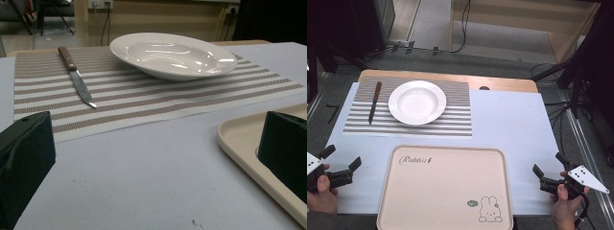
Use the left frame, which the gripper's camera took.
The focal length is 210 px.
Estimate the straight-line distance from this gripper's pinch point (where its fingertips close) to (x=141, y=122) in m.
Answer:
0.124

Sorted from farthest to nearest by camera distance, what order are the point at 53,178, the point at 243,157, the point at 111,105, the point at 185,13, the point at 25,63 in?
the point at 185,13 → the point at 25,63 → the point at 111,105 → the point at 243,157 → the point at 53,178

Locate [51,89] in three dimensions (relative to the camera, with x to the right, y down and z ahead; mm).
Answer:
(-137, -34, 266)

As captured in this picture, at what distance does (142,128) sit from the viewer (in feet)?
0.744

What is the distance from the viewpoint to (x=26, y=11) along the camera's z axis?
8.500 ft

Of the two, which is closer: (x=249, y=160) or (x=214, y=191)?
(x=214, y=191)

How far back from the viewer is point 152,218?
14.7 centimetres

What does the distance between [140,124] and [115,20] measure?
146.7 cm

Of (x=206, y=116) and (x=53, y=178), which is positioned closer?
(x=53, y=178)

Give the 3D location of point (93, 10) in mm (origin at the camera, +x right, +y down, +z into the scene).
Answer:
(-410, -717, 1383)

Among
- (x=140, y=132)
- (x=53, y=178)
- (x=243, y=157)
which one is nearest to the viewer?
(x=53, y=178)

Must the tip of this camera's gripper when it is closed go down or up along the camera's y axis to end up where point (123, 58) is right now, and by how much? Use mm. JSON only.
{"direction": "up", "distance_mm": 84}

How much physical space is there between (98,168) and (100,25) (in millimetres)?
1495

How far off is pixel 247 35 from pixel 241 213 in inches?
61.97

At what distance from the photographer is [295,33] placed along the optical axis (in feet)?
3.867

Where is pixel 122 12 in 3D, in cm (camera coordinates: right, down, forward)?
(-22.8, -74.1, 149.0)

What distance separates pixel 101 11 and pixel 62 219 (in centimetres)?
153.3

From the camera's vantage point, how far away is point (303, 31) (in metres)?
1.131

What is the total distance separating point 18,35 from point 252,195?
319.5cm

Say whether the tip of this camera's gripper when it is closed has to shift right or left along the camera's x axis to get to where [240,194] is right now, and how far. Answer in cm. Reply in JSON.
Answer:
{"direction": "right", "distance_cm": 7.0}

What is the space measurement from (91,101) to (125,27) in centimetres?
145.6

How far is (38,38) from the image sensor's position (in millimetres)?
2549

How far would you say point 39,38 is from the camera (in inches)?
99.67

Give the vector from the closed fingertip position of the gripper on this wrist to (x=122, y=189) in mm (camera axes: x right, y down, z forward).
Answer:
(-24, 57, 50)

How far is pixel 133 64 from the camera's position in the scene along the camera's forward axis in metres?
0.285

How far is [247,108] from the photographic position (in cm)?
29.4
